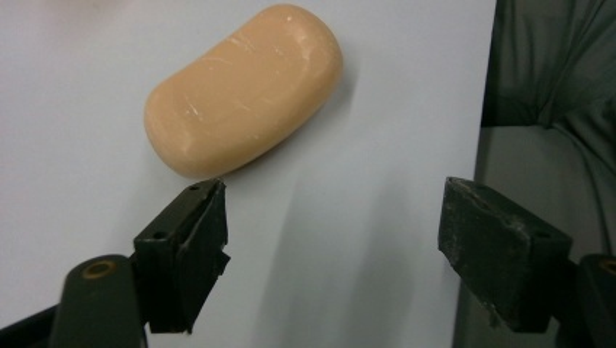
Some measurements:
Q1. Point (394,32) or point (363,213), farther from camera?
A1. Point (394,32).

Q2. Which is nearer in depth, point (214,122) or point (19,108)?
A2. Point (214,122).

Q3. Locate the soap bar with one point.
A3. (243,90)

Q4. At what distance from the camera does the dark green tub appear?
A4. Not in view.

